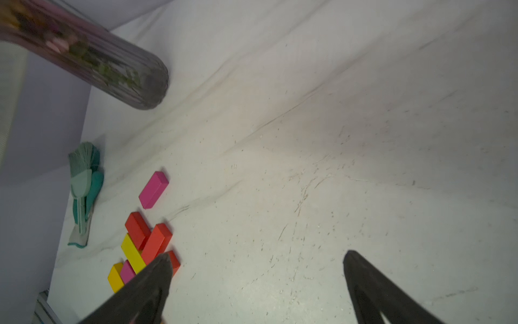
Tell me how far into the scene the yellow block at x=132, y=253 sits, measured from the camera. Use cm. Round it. 31 centimeters
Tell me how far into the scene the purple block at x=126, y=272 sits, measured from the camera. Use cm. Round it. 31 centimeters
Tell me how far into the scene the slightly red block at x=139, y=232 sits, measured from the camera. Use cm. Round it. 31 centimeters
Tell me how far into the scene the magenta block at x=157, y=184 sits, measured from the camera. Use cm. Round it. 31 centimeters
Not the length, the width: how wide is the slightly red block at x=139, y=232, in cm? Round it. 3 centimeters
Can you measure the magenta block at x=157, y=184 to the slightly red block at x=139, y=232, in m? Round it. 0.08 meters
